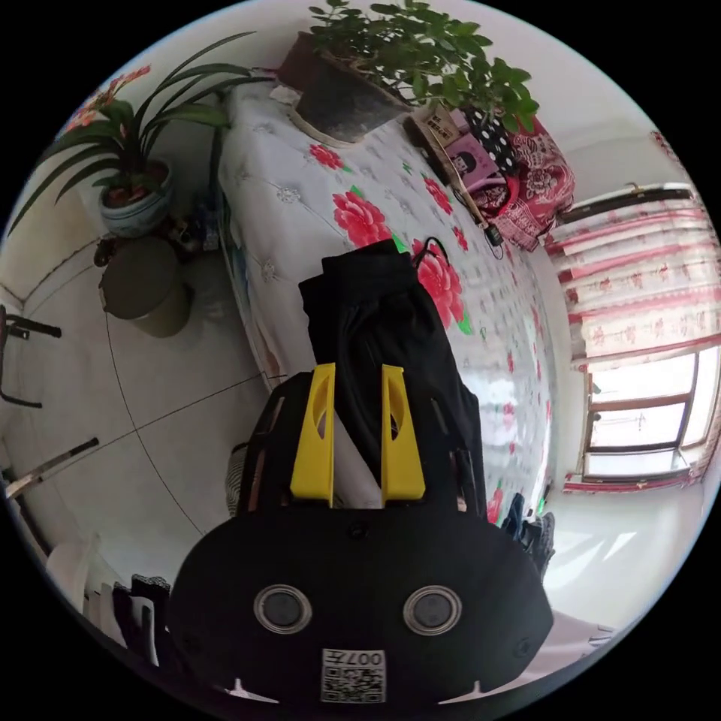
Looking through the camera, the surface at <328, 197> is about 11.6 inches away.
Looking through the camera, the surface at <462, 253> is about 22.8 inches away.
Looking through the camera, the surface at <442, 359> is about 14.2 inches away.
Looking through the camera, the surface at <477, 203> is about 28.3 inches away.
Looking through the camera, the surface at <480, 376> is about 21.9 inches away.
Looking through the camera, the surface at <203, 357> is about 34.2 inches away.
